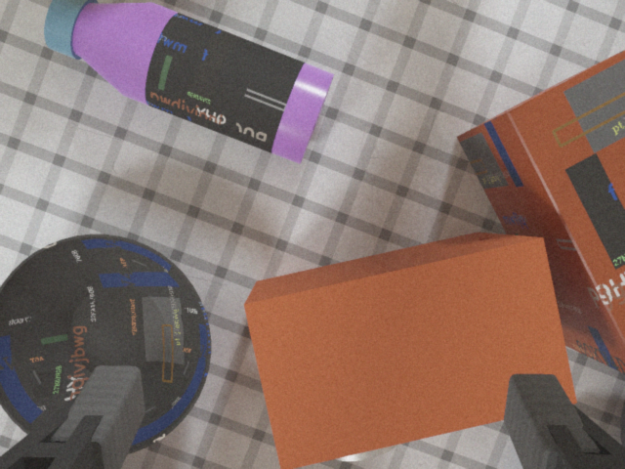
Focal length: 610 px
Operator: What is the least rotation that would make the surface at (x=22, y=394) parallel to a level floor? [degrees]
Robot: 56 degrees
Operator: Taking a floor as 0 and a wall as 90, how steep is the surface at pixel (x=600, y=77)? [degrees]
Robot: 0 degrees
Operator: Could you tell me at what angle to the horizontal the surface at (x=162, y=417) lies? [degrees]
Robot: 56 degrees
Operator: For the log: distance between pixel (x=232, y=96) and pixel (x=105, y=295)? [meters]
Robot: 0.13 m
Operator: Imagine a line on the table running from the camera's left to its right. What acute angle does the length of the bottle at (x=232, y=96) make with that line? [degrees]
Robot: 21 degrees
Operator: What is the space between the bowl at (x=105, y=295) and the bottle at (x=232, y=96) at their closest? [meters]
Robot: 0.06 m
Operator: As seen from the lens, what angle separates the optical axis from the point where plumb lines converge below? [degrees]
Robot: 3 degrees
